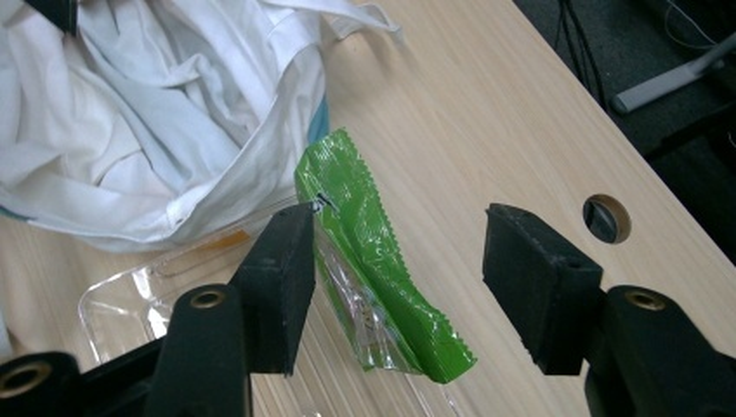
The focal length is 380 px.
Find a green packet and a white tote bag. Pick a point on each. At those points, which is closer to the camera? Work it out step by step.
Green packet: at (401, 336), depth ≈ 15.5 cm
White tote bag: at (164, 112), depth ≈ 29.9 cm
Compare the depths: 15.5 < 29.9
Closer: green packet
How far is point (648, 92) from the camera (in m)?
1.193
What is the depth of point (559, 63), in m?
0.413
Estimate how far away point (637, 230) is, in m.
0.353
